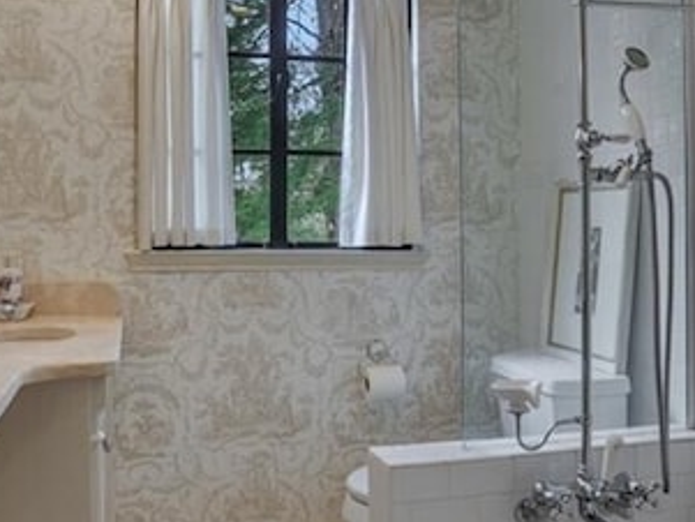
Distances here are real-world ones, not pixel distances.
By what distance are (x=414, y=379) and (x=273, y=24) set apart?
54.5 inches

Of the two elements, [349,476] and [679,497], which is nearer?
[679,497]

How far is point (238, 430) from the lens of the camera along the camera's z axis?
284 centimetres

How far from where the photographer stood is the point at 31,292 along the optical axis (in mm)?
2637

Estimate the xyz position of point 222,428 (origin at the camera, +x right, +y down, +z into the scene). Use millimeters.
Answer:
(-426, 573, 2821)

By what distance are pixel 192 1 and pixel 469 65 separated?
98cm

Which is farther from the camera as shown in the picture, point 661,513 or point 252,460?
point 252,460

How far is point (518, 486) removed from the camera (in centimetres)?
181

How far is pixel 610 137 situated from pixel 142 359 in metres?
1.67

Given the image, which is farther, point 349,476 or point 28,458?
point 349,476

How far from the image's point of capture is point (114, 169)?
2704mm

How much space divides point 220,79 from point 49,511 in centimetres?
145

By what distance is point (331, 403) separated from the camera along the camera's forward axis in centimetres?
289

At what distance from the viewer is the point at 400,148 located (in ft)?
9.40

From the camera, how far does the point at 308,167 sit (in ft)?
9.64

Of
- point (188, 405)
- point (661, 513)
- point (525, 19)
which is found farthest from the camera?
point (188, 405)

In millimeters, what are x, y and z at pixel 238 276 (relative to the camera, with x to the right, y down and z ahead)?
(-372, 49, 2801)

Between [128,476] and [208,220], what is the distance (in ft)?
2.95

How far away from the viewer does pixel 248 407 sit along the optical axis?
283 cm

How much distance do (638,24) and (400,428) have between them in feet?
5.29

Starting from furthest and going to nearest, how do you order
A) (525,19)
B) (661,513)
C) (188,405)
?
(188,405), (525,19), (661,513)

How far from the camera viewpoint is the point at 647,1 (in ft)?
6.70

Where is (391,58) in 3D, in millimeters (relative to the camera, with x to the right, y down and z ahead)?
(159, -726, 2854)
